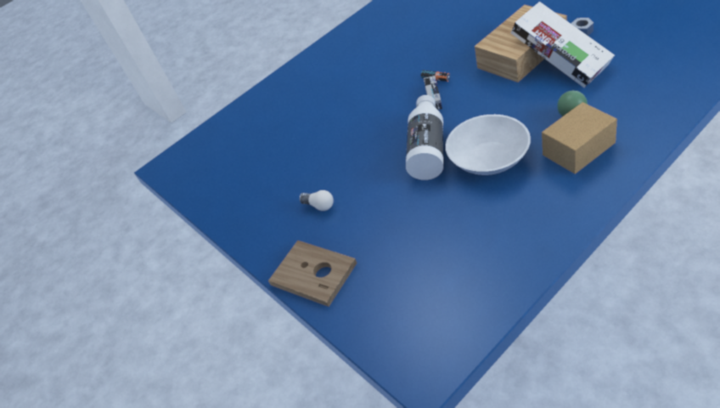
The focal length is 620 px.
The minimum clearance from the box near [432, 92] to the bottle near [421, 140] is 0.9 cm.
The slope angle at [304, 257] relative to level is 0 degrees.
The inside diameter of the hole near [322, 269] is 2.6 cm.
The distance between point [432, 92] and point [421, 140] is 16.1 cm.
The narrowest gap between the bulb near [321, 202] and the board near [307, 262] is 6.0 cm.
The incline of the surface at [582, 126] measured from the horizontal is 0 degrees.
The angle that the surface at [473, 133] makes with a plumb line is 42 degrees.
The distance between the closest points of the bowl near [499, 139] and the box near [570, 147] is 1.6 cm.
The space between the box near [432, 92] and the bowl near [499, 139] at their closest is 8.9 cm.
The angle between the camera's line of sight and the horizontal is 45 degrees.
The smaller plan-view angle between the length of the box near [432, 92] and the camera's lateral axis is 87 degrees.
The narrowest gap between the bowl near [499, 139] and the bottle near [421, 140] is 0.5 cm.
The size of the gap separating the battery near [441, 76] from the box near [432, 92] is 0.7 cm.
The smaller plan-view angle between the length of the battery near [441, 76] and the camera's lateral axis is 30 degrees.
